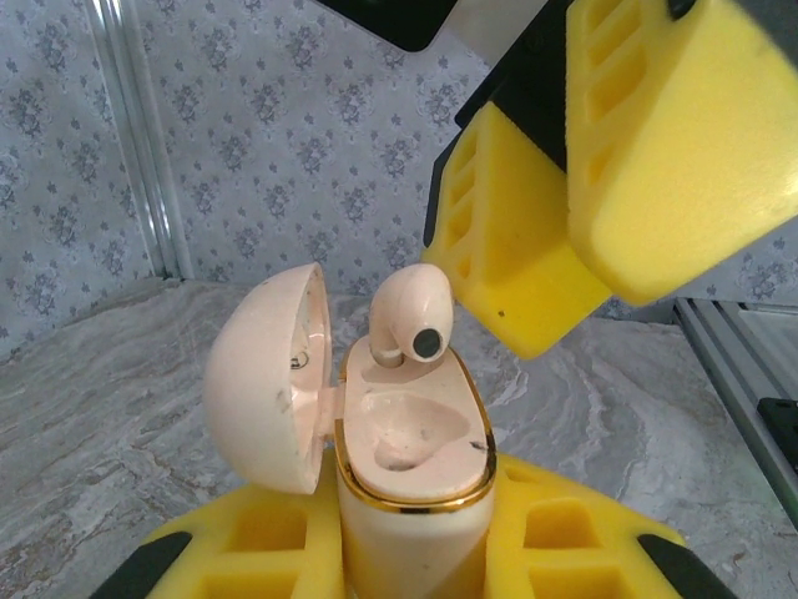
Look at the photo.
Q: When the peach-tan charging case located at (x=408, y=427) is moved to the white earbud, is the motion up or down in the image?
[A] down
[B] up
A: [B] up
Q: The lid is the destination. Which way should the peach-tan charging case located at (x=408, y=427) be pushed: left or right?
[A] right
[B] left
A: [B] left
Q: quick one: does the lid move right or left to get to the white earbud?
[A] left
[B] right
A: [B] right
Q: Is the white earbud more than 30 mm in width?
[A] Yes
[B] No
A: [B] No
